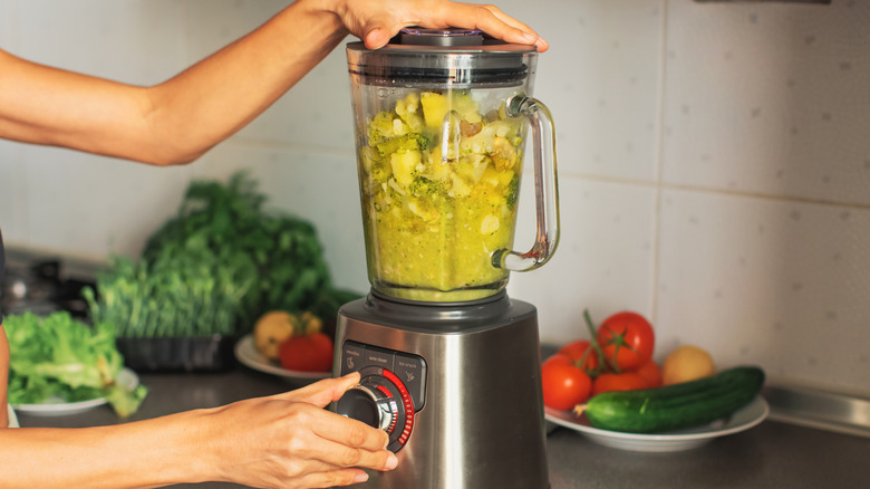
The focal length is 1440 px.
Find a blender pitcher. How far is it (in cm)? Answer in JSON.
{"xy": [450, 163], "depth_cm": 118.8}
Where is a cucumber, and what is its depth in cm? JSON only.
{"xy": [676, 402], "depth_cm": 142.7}
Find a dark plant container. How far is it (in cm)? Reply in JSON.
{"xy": [179, 353], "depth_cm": 166.5}
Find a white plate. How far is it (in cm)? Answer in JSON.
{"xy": [663, 439], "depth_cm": 140.8}
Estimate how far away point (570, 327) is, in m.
1.652
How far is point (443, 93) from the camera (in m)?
1.176
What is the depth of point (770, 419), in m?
1.532
